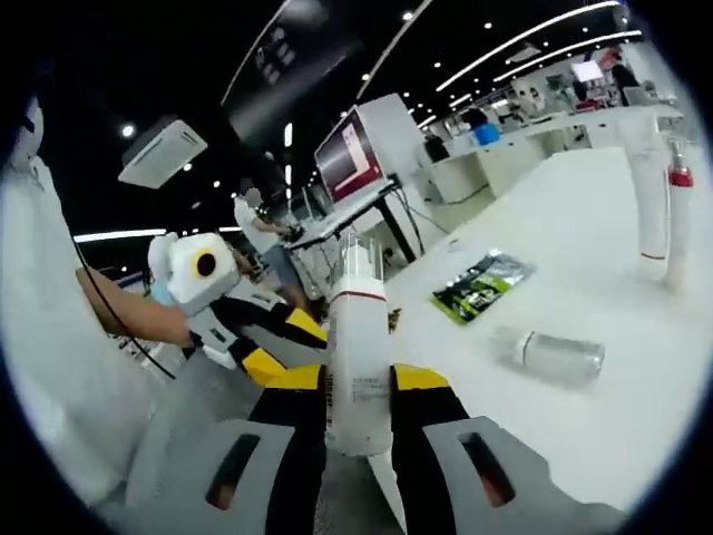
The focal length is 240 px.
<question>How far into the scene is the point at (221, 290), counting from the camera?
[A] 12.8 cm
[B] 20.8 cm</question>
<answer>B</answer>
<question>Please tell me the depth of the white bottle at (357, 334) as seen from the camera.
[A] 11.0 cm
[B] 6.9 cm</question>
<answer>A</answer>
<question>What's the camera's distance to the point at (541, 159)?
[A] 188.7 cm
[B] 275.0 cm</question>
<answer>A</answer>
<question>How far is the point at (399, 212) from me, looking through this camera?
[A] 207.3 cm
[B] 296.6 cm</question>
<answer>A</answer>
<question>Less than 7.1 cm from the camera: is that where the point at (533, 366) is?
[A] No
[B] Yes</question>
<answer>A</answer>
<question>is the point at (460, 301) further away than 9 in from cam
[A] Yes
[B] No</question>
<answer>A</answer>
